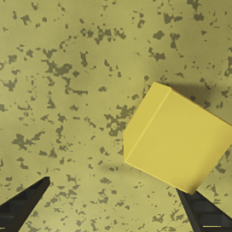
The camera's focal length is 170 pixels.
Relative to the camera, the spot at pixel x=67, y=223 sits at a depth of 160 millimetres.
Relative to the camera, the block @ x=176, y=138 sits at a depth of 87 millimetres.
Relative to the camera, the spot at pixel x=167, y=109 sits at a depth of 83 millimetres.
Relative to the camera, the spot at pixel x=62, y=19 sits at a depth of 117 millimetres.
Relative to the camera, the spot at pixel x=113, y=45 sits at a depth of 120 millimetres.
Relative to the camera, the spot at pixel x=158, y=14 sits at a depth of 113 millimetres.
